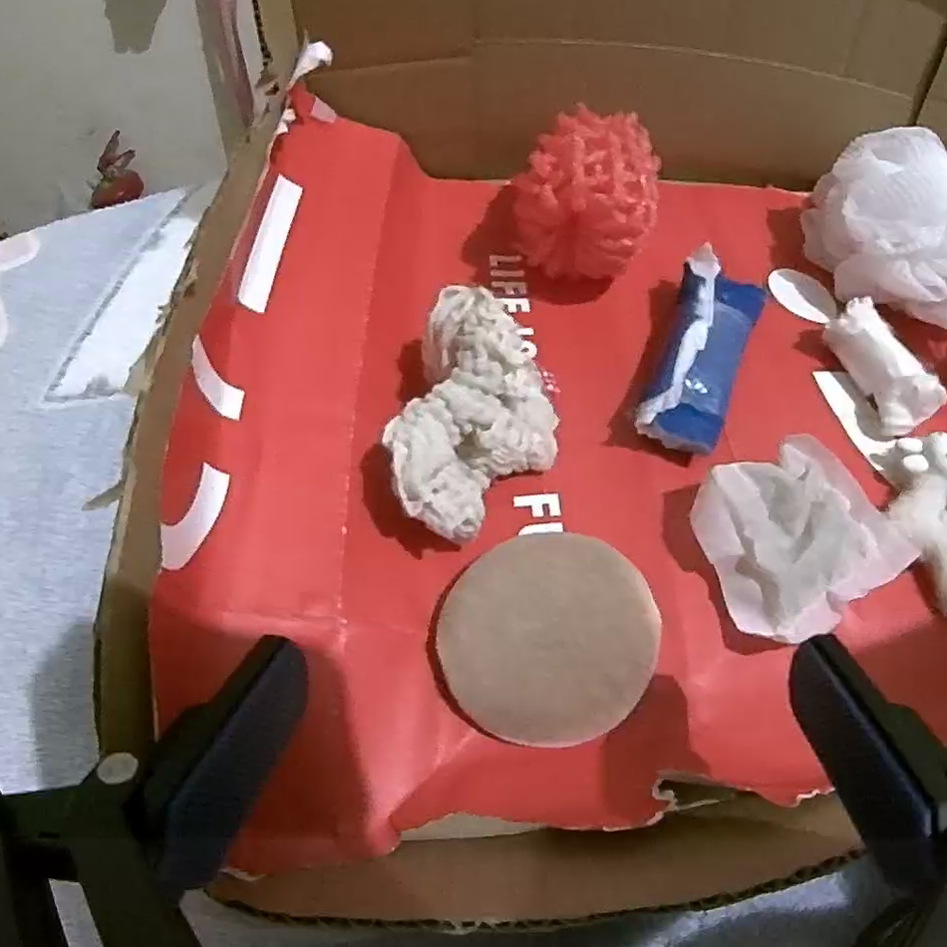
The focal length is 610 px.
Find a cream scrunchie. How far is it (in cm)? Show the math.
Pixel: (467, 416)
Opposite edges: (434, 533), (516, 324)
Apparent span = √((516 - 434)² + (533 - 324)²) = 225 px
True span ≈ 5.4 cm
Depth = focal length × true span / apparent span = 610 × 5.4 / 225 = 14.6 cm
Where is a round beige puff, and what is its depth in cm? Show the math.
Pixel: (550, 651)
Opposite edges: (465, 570), (632, 710)
Apparent span = √((632 - 465)² + (710 - 570)²) = 218 px
True span ≈ 5.3 cm
Depth = focal length × true span / apparent span = 610 × 5.3 / 218 = 14.8 cm
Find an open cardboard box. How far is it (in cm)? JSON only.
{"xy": [626, 16], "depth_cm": 18.7}
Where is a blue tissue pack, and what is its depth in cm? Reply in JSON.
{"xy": [699, 362], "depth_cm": 17.6}
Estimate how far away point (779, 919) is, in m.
0.115
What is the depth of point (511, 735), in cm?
13.0
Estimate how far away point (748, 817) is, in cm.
11.7
